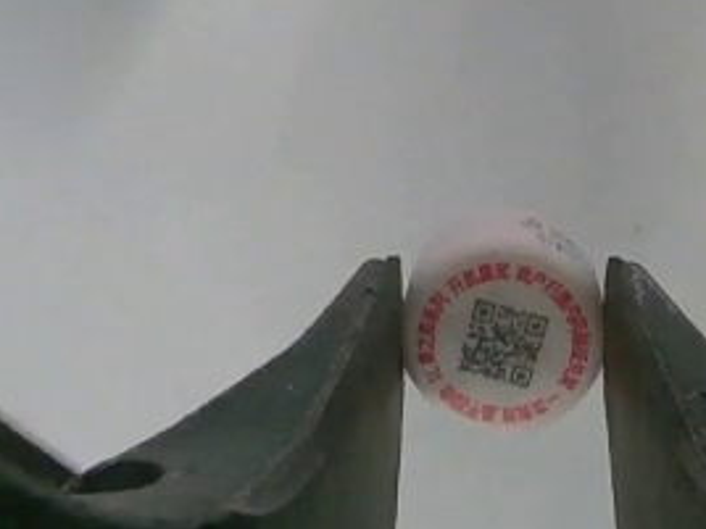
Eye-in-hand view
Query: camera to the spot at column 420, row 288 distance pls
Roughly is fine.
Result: 137 mm
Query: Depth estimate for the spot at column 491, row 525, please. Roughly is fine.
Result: 317 mm
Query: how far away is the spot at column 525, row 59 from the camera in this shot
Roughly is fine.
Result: 302 mm
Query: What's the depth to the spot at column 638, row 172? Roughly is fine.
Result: 293 mm
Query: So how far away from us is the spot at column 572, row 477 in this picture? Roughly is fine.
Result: 307 mm
